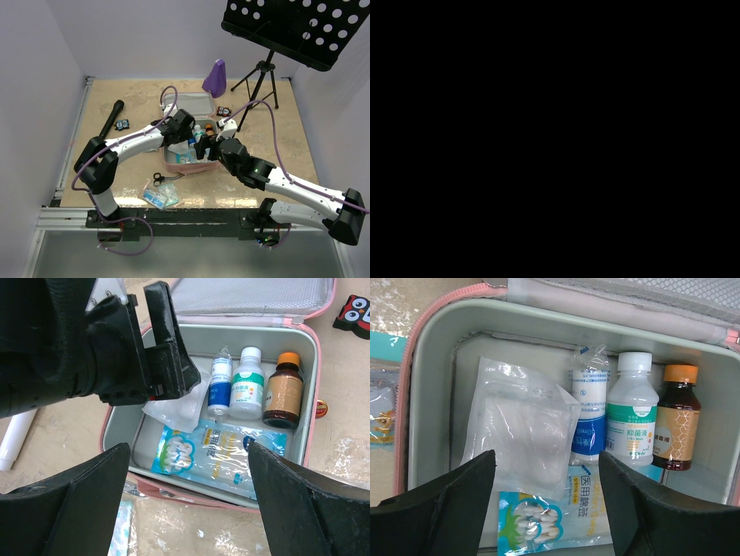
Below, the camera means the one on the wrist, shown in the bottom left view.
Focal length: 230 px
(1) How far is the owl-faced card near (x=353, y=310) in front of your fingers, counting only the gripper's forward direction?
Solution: about 24.9 cm
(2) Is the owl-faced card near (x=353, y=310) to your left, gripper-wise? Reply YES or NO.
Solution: NO
